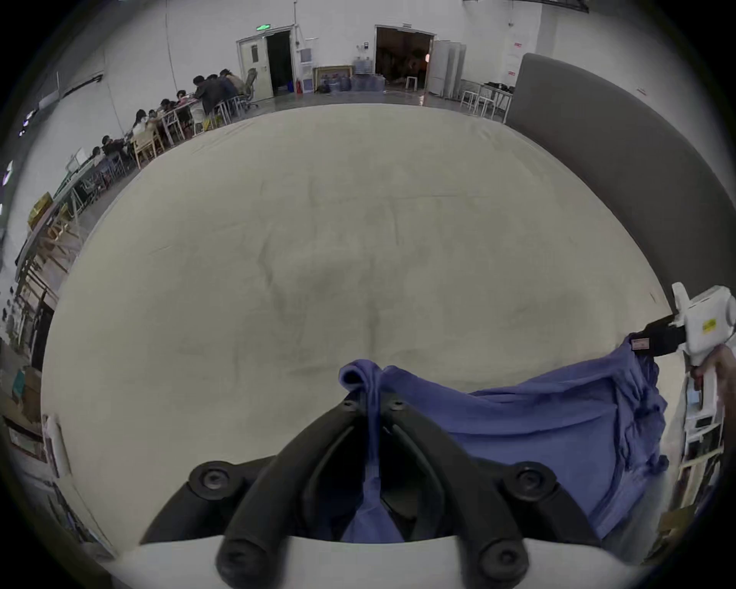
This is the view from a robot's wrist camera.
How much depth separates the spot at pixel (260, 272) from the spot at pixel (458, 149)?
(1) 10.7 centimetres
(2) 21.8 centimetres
(2)
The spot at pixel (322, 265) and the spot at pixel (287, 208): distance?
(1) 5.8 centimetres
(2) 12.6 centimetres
(2)
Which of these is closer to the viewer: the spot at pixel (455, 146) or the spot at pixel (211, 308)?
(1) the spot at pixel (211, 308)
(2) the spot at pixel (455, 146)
(1)
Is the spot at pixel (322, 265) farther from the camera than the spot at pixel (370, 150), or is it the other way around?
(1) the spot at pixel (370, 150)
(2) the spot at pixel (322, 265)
(1)
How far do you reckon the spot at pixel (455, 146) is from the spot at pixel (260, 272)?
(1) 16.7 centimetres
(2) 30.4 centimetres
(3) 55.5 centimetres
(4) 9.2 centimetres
(3)
